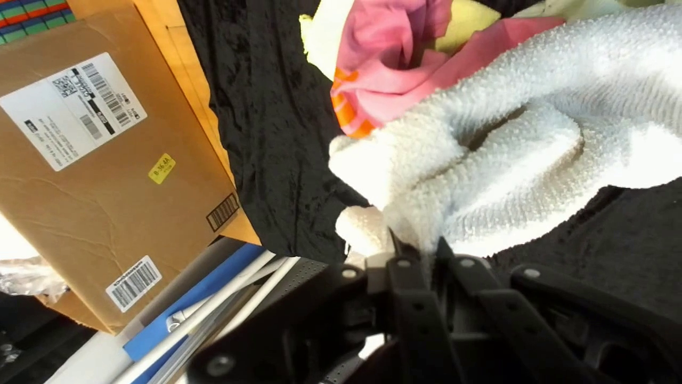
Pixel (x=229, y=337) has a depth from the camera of 9.3 centimetres.
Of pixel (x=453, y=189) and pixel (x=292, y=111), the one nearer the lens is pixel (x=453, y=189).
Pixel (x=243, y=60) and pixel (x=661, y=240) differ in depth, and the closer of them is pixel (x=661, y=240).
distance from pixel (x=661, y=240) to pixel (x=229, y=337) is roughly 51.4 centimetres
